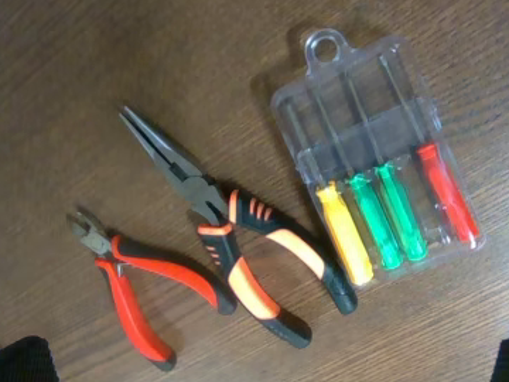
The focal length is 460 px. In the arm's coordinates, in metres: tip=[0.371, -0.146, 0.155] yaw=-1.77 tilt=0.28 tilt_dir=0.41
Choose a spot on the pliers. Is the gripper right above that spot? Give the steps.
Pliers: at (242, 211)
Spot straight below the gripper: (319, 205)
Error right in the picture ~ -0.042 m
Error up in the picture ~ -0.005 m
Picture right, in the arm's axes = (cos(yaw), sin(yaw)) = (cos(-1.77), sin(-1.77)) = (-0.198, -0.980)
Picture up, in the arm's axes = (-sin(yaw), cos(yaw)) = (0.980, -0.198)
Move = error right * picture right + error up * picture up = -0.042 * (-0.198, -0.980) + (-0.005) * (0.980, -0.198) = (0.003, 0.042) m
Goal = tip + move = (0.371, -0.146) + (0.003, 0.042) = (0.374, -0.104) m
Length of the move = sqrt(0.003**2 + 0.042**2) = 0.042 m
Lined up (within 0.02 m)? 0.042 >= 0.02, so no
